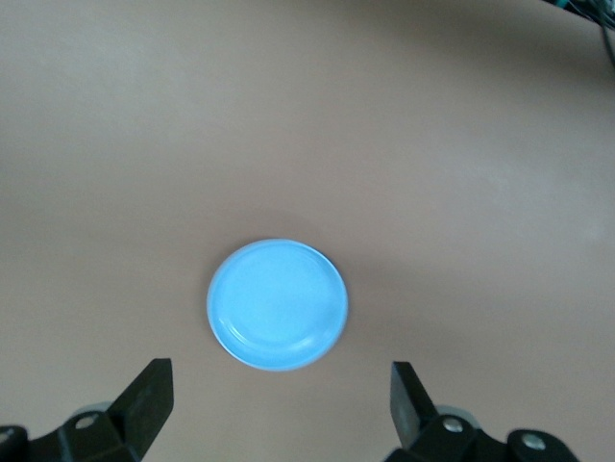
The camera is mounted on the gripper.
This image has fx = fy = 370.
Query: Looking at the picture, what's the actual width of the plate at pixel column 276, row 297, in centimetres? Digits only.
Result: 20.2
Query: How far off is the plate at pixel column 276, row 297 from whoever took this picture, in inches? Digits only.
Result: 21.7
